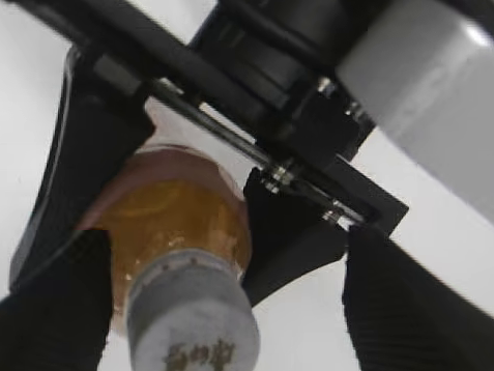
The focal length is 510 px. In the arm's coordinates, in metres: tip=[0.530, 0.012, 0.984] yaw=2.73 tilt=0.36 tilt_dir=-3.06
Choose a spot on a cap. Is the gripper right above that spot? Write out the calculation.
Cap: pixel (194, 332)
Where the gripper would land: (232, 268)
Gap right in the picture ≈ -0.014 m
Gap up in the picture ≈ -0.003 m
Picture right, in the arm's axes = (cos(yaw), sin(yaw)) = (cos(2.73), sin(2.73)) = (-0.916, 0.400)
Picture up, in the arm's axes = (-sin(yaw), cos(yaw)) = (-0.400, -0.916)
Move = gap right · picture right + gap up · picture up = -0.014 · (-0.916, 0.400) + (-0.003) · (-0.400, -0.916) = (0.014, -0.003) m
New position = tip + move = (0.530, 0.012) + (0.014, -0.003) = (0.544, 0.009) m
Length of the move = √(0.014² + (-0.003)²) = 0.014 m
Lined up (within 0.02 m)? 0.014 < 0.02, so yes
